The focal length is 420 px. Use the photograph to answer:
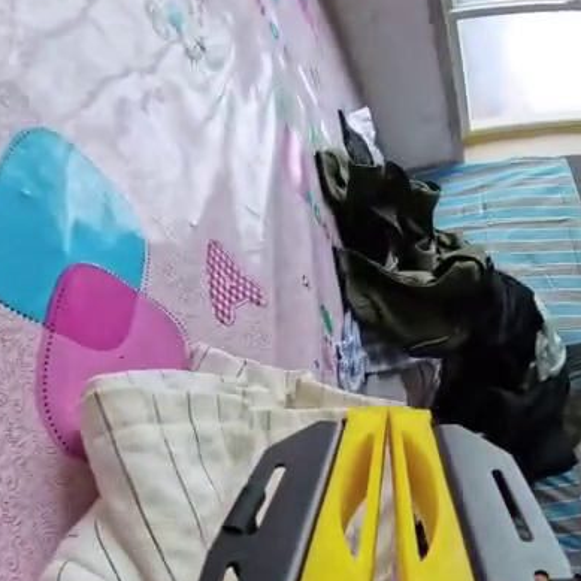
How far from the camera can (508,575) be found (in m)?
0.056

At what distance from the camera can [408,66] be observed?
1677 mm

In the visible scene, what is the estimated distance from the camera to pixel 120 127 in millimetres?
296

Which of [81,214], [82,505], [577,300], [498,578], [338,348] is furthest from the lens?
[577,300]

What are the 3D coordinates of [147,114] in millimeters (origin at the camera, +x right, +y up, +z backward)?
(-117, 146, -331)

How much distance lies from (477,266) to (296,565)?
88.6 cm

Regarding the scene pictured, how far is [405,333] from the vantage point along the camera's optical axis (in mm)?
800

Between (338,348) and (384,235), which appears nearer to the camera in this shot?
(338,348)

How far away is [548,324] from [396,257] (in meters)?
0.514

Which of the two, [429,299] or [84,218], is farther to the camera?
[429,299]

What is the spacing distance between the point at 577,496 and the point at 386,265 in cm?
116.5

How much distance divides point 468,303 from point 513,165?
1395 mm

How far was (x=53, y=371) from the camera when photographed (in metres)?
0.197

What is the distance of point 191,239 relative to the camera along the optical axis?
355 mm

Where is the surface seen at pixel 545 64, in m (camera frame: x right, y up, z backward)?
(1.172, 1.229, -1.770)

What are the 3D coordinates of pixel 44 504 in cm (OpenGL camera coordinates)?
(-12.1, -8.9, -16.4)

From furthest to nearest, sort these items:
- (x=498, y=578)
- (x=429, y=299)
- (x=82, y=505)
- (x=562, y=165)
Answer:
(x=562, y=165) → (x=429, y=299) → (x=82, y=505) → (x=498, y=578)

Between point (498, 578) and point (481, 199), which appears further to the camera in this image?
point (481, 199)

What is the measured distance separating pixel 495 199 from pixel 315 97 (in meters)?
1.235

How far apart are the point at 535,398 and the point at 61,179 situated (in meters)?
1.107

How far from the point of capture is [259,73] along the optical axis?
0.611m

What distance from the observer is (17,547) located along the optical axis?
142mm

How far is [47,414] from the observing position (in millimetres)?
185
